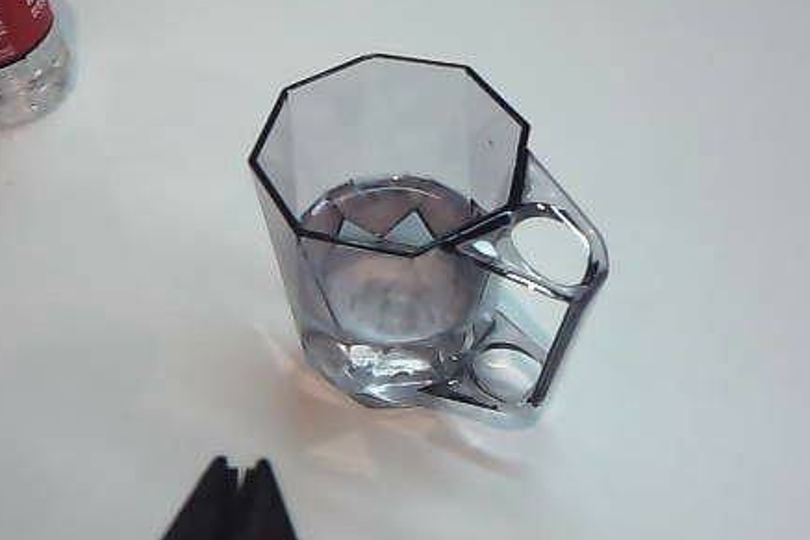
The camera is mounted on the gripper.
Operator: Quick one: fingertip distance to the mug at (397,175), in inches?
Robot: ~8.0 in.
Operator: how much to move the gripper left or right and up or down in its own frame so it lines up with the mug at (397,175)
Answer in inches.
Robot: Right 1.2 in; down 2.9 in.
